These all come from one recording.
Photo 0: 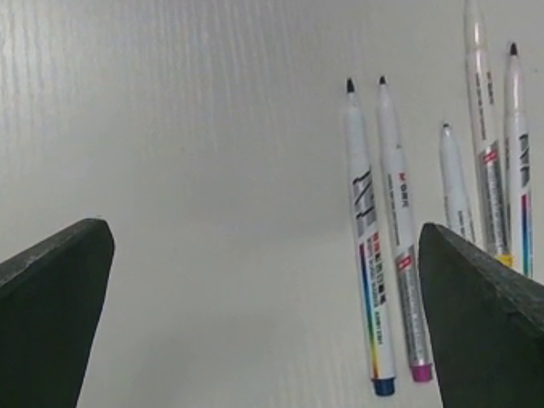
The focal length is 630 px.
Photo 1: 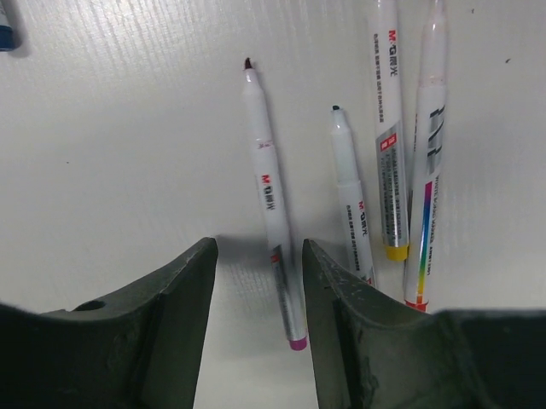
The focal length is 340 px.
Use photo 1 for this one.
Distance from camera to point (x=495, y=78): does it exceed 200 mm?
no

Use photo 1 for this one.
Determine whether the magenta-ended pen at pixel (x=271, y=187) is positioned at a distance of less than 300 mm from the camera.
yes

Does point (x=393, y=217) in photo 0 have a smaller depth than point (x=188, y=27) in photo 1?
no

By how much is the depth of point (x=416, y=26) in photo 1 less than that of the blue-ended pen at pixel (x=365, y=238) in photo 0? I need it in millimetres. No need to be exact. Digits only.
151

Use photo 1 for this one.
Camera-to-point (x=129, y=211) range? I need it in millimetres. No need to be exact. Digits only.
150

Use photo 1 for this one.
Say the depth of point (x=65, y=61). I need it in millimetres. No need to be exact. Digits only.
130

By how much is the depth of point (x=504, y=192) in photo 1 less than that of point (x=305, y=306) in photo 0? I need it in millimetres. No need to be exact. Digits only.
128

